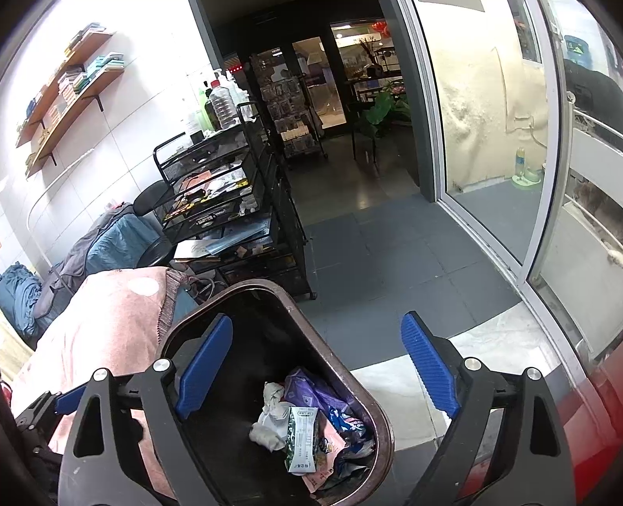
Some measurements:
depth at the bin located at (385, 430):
14.3 centimetres.
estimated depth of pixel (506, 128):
105.3 centimetres.
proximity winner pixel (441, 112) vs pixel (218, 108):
Pixel (218, 108).
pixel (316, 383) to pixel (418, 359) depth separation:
31.0 centimetres.
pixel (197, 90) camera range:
70.1 centimetres.
